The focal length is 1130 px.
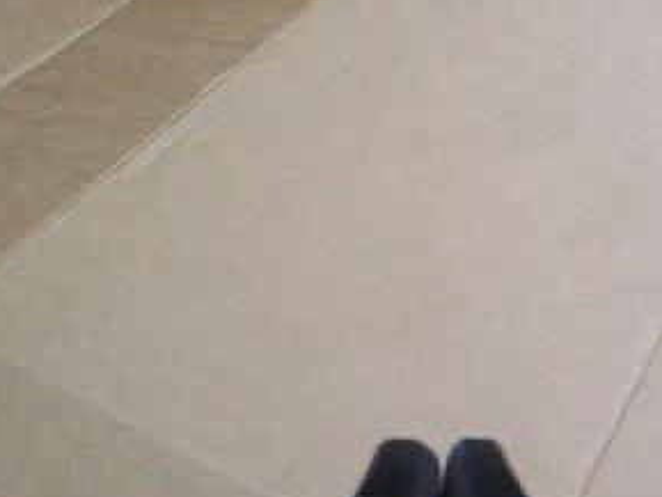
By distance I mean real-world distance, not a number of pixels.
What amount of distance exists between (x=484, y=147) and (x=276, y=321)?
0.372 ft

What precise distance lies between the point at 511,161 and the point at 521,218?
3.1 centimetres

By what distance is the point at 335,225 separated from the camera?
38.8 centimetres

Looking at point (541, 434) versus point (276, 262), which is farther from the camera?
point (276, 262)

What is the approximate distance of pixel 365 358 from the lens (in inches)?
13.62

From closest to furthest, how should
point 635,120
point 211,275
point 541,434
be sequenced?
1. point 541,434
2. point 211,275
3. point 635,120

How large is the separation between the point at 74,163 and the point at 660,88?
0.752 feet

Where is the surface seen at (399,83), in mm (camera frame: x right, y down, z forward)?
(27, -66, 448)

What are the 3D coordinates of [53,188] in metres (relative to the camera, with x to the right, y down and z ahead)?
(-0.096, -0.021, 0.406)

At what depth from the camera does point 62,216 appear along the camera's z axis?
395 millimetres

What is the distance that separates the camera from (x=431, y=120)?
0.431 m

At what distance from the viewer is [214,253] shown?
37.9 cm

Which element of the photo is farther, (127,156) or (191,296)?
(127,156)

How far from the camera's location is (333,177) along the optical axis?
16.02 inches

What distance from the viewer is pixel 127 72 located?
45.7cm

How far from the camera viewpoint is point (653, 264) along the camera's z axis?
374 mm

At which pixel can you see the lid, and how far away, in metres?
(381, 184), 0.403 metres

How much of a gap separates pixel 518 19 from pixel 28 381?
0.851 ft
